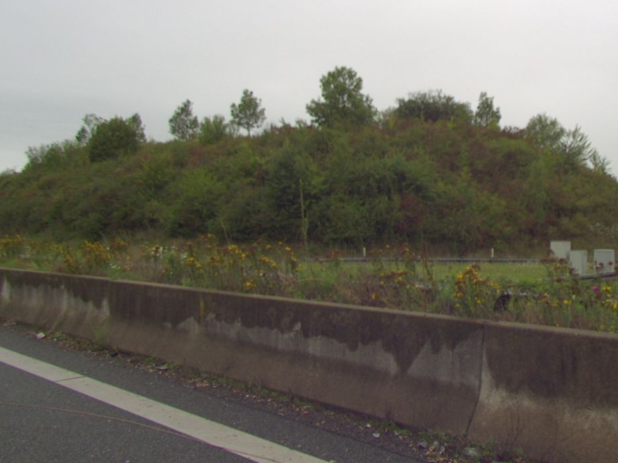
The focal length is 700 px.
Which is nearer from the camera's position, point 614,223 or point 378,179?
point 378,179

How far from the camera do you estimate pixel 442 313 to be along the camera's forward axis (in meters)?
6.31

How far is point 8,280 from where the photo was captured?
12132 mm

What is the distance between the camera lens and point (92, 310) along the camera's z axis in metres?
9.60

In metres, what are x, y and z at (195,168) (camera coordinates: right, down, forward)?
(-11.54, -6.38, 74.55)

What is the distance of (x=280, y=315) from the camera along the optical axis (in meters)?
6.36

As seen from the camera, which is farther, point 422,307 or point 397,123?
point 397,123

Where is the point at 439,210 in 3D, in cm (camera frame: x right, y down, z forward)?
(1104, -174, 5859)

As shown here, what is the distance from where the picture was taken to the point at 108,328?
8974 millimetres

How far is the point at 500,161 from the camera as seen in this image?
6699 centimetres

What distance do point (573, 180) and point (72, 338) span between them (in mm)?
64750

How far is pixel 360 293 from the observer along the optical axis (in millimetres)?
6444

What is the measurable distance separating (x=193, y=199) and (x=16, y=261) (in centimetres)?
4897

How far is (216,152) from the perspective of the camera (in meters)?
74.8

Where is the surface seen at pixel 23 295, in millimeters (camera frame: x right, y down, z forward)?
(-4390, 966, 11640)

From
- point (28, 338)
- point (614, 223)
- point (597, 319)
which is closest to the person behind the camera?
point (597, 319)

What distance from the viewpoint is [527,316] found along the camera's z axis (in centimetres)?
519

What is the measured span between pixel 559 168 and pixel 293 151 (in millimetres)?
27901

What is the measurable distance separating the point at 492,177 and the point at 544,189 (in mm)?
9340

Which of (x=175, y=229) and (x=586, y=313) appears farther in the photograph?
(x=175, y=229)

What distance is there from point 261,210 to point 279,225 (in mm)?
1955

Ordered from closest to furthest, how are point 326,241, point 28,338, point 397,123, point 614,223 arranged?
point 28,338 → point 326,241 → point 614,223 → point 397,123

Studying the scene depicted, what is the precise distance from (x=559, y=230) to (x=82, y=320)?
57339 mm
